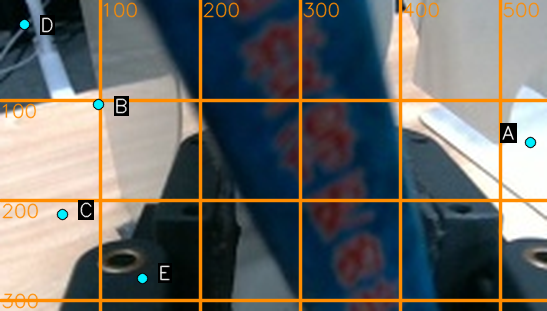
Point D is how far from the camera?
about 2074 mm
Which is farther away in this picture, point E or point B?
point B
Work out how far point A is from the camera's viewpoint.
about 323 mm
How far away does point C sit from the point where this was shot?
about 282 mm
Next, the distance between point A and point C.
about 261 mm
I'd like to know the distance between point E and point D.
about 2252 mm
